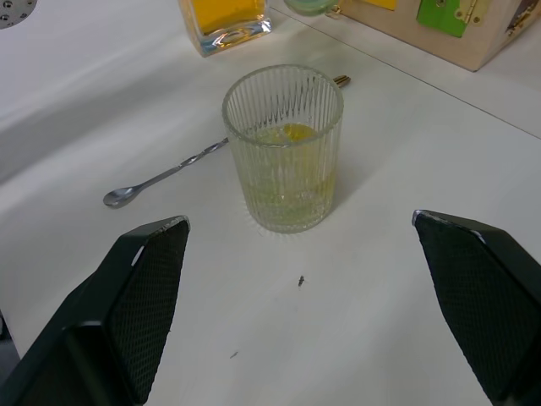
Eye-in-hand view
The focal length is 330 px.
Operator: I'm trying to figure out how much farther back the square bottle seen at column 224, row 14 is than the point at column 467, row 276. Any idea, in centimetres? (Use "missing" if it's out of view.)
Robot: 27.8 cm
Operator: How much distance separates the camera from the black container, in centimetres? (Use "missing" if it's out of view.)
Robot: missing
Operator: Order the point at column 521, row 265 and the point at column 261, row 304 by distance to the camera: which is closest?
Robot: the point at column 521, row 265
